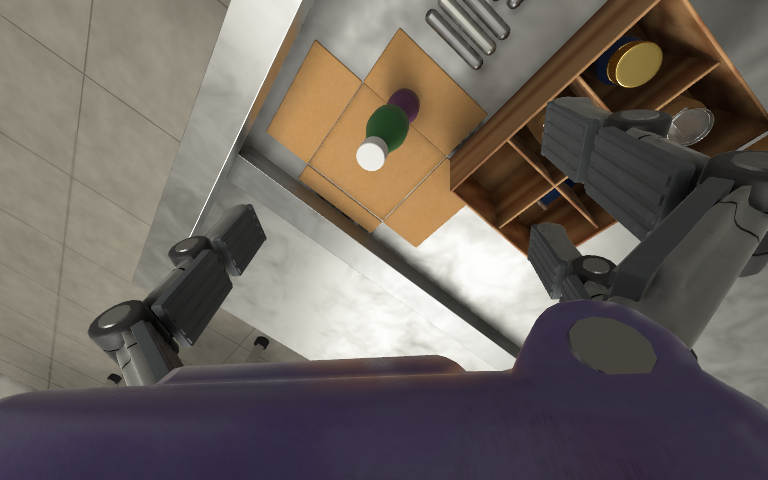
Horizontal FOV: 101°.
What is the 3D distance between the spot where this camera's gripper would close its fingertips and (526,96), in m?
0.264

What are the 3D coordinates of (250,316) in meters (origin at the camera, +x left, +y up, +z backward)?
(0.293, -0.168, -0.692)

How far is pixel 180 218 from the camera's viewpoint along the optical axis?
48.2 centimetres

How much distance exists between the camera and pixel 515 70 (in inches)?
13.80

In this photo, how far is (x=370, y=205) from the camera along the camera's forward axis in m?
0.479

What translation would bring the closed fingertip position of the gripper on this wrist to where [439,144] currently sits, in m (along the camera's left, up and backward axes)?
(-0.069, 0.108, -0.260)

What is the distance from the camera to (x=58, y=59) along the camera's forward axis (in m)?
1.253

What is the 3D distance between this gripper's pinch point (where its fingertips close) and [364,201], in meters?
0.335

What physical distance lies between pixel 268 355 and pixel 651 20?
242.1 centimetres

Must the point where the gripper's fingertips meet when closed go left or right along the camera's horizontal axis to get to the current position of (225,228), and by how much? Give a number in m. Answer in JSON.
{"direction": "left", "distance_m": 0.069}

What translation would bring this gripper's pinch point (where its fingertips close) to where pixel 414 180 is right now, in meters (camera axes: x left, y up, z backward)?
(-0.040, 0.068, -0.298)

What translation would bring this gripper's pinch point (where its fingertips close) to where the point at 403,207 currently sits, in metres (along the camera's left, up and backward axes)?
(-0.026, 0.033, -0.322)

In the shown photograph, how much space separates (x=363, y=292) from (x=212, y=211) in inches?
11.79

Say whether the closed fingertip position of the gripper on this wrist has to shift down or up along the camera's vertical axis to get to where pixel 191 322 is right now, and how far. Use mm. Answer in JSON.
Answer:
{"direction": "down", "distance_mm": 43}

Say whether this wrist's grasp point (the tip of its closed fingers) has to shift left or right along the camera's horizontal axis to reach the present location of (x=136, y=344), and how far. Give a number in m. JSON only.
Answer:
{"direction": "left", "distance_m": 0.068}

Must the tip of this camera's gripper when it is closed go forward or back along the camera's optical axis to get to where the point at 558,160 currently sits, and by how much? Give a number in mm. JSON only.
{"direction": "back", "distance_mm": 34}

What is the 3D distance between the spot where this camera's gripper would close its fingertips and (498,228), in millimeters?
247

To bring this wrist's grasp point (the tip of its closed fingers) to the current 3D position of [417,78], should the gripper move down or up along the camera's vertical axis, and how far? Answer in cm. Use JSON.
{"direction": "up", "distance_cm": 17.3}

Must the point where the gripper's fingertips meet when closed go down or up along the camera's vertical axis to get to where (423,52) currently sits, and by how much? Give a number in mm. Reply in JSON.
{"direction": "up", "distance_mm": 194}

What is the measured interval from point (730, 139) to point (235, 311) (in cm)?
79.4
